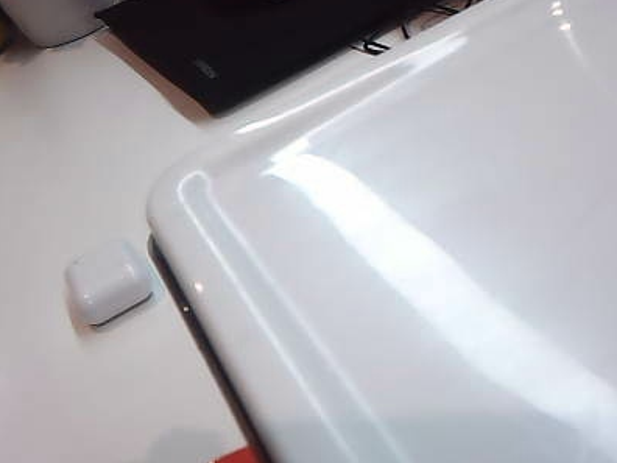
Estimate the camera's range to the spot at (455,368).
approximately 3.6 inches
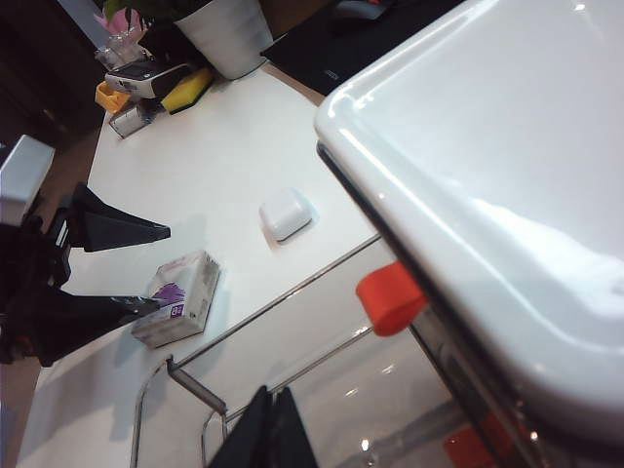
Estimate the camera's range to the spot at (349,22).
approximately 24.9 inches
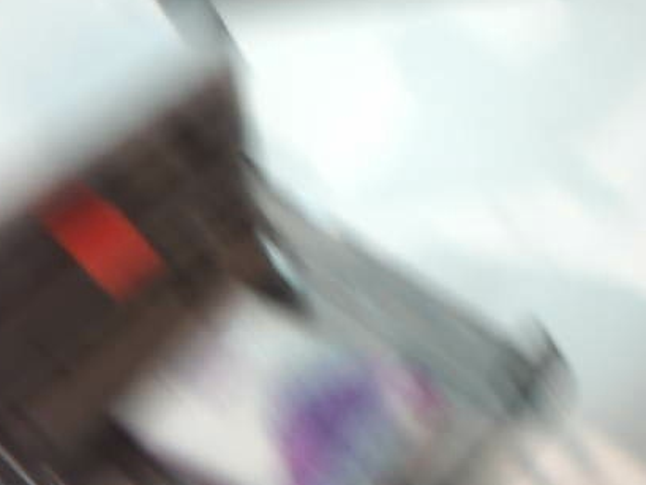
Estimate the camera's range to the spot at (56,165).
approximately 7.3 inches
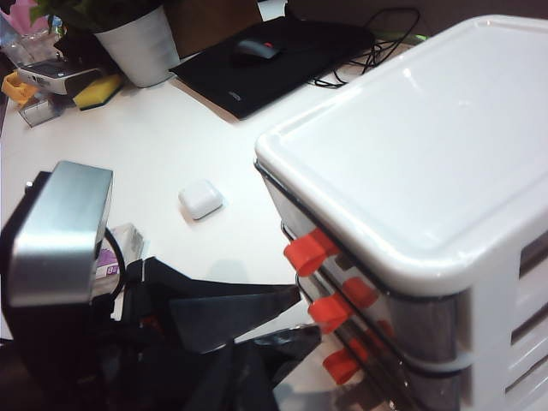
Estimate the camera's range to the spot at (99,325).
approximately 7.3 inches
